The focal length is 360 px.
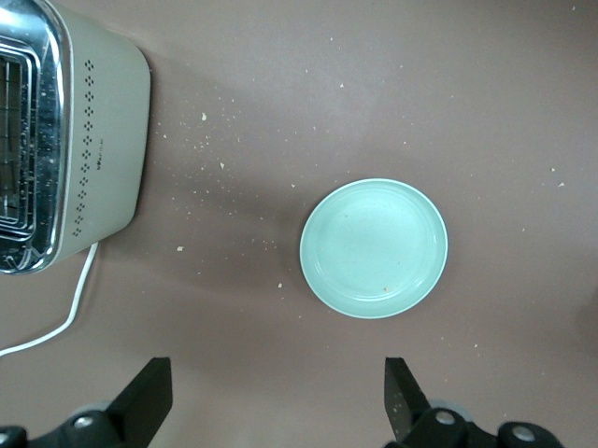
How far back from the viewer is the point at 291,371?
0.566 m

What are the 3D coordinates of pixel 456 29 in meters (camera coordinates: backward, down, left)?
(-0.440, -0.244, -0.189)

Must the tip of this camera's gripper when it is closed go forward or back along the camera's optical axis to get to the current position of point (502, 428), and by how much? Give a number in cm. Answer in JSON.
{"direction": "back", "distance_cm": 6.6}

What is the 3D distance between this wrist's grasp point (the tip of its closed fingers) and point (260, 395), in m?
0.466

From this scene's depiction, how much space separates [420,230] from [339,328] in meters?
0.188

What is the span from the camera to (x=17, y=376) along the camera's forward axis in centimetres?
57.1

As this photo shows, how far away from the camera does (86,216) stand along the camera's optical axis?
0.363m

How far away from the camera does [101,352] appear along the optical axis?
55.9 centimetres

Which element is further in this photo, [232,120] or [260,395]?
[260,395]

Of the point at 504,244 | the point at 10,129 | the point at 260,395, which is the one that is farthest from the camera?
the point at 260,395

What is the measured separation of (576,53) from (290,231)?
42.3 centimetres

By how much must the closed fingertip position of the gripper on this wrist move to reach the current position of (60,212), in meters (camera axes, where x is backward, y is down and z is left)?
(-0.159, -0.076, 0.207)

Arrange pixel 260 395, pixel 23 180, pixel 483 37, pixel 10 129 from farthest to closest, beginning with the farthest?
pixel 260 395 > pixel 483 37 > pixel 10 129 > pixel 23 180

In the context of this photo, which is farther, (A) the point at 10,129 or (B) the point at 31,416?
(B) the point at 31,416

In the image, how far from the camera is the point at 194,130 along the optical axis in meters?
0.472

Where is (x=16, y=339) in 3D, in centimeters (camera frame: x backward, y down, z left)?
(-55.3, 17.2, 44.0)

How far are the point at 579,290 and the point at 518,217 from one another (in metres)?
0.153

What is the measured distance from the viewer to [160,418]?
0.137 meters

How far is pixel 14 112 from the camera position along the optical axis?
0.331 m

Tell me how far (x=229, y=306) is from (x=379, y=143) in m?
0.316

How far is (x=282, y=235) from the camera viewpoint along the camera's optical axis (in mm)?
509

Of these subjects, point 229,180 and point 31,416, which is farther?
point 31,416

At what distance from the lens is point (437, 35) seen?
442mm

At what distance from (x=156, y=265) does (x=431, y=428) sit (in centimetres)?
48.8

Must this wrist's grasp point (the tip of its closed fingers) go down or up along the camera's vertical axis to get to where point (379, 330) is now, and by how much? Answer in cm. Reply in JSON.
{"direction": "down", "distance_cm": 9.3}

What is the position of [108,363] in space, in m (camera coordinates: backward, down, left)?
(-0.565, 0.213, 0.304)

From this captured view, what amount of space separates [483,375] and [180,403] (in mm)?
486
